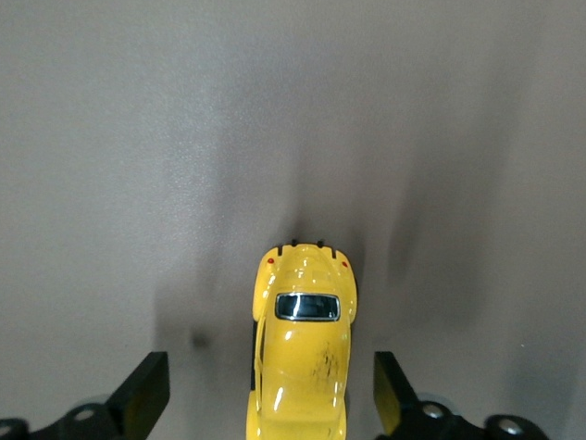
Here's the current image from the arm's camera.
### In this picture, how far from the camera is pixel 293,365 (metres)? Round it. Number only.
0.15

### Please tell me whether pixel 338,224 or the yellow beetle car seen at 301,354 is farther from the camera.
pixel 338,224

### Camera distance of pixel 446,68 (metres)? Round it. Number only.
0.16

